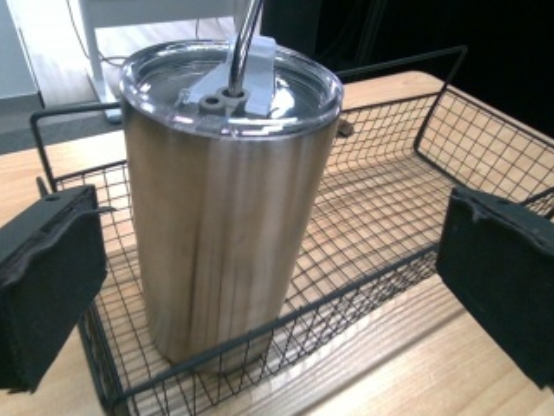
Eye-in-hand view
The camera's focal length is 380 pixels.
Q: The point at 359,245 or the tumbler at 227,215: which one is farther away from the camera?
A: the point at 359,245
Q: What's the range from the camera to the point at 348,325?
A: 10.2 in
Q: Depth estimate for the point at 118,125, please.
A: 60.0 in
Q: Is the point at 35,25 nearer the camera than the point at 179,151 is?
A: nope
